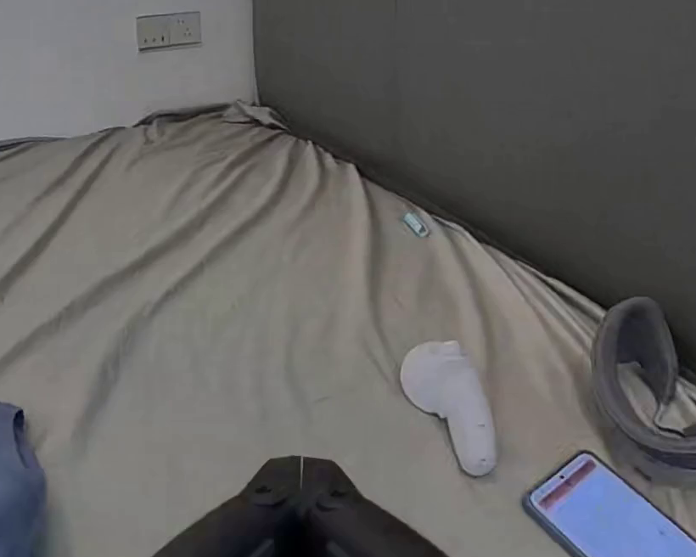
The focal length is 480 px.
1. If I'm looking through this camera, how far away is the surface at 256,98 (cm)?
136.4 cm
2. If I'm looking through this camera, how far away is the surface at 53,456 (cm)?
31.4 cm
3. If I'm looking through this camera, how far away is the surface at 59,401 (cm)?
36.2 cm
